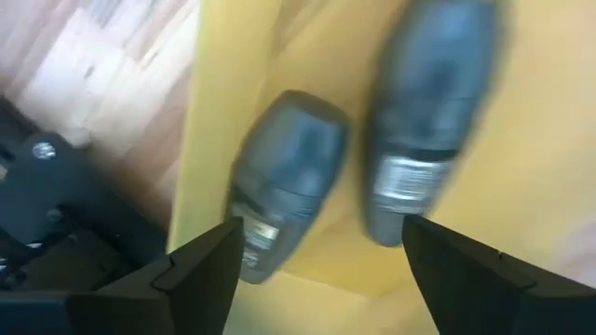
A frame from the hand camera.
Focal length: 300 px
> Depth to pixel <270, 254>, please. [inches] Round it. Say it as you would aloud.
Six inches
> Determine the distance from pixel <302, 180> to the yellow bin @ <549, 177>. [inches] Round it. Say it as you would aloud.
Five inches
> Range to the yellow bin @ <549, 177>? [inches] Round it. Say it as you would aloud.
Six inches
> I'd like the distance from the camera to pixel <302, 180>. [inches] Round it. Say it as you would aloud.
Five inches
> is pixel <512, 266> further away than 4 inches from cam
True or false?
False
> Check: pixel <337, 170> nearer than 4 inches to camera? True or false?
False
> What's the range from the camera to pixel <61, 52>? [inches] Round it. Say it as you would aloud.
Six inches
